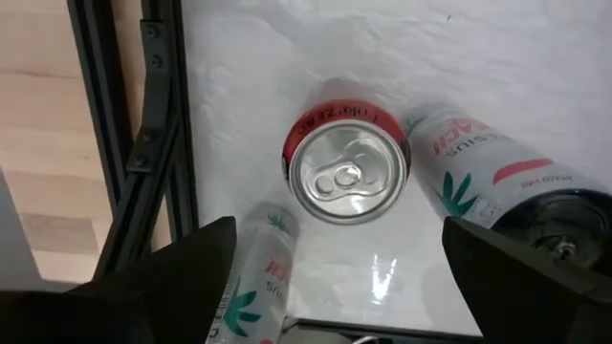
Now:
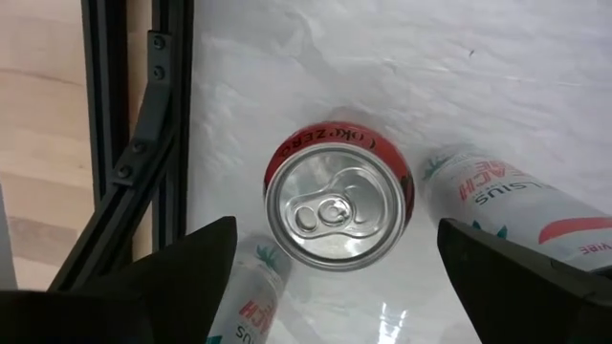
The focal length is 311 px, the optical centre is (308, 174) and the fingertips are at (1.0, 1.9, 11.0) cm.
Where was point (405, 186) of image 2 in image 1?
[404, 150]
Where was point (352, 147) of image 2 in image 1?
[359, 122]
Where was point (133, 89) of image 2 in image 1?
[128, 77]
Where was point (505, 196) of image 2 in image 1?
[470, 148]
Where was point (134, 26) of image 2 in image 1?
[119, 12]
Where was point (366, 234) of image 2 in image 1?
[374, 193]
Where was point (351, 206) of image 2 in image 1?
[361, 170]
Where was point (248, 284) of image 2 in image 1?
[266, 247]
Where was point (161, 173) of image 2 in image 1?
[171, 157]
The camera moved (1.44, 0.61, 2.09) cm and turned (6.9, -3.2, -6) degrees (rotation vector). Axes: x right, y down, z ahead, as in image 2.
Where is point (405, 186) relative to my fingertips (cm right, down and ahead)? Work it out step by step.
In image 1: (404, 150)
Lens distortion: small
With the camera's turn undone = (404, 150) rotated by (-6.9, 3.2, 6) degrees = (423, 199)
Parallax in x = 423 − 405 = 18 px
Pixels from centre = 423 − 308 = 115 px
Depth = (focal length × move right − pixels from centre × move ahead) / parallax = (311 × 1.44 − 115 × 2.09) / 18 = (447.84 − 240.35) / 18 = 207.49 / 18 = 11.5 cm
Right of the camera = (x − centre x) × depth / focal length = (405 − 308) × 11.5 / 311 = 3.6 cm
Down from the camera = (y − centre y) × depth / focal length = (186 − 174) × 11.5 / 311 = 0.4 cm
From the fingertips = (right, down, depth) − fingertips = (3.6, 0.4, 11.5) − (1.0, 1.9, 11.0) = (2.6, -1.5, 0.5) cm
If I closed now, would that point be between the fingertips? maybe
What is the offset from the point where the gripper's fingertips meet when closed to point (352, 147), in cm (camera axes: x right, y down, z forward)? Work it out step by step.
In image 1: (359, 122)
Lens distortion: small
With the camera's turn undone = (359, 122) rotated by (-6.9, 3.2, 6) degrees = (380, 166)
Parallax in x = 380 − 352 = 28 px
Pixels from centre = 380 − 308 = 72 px
Depth = (focal length × move right − pixels from centre × move ahead) / parallax = (311 × 1.44 − 72 × 2.09) / 28 = (447.84 − 150.48) / 28 = 297.36 / 28 = 10.6 cm
Right of the camera = (x − centre x) × depth / focal length = (352 − 308) × 10.6 / 311 = 1.5 cm
Down from the camera = (y − centre y) × depth / focal length = (147 − 174) × 10.6 / 311 = -0.9 cm
From the fingertips = (right, down, depth) − fingertips = (1.5, -0.9, 10.6) − (1.0, 1.9, 11.0) = (0.5, -2.8, -0.4) cm
If I closed now, would that point be between the fingertips? no
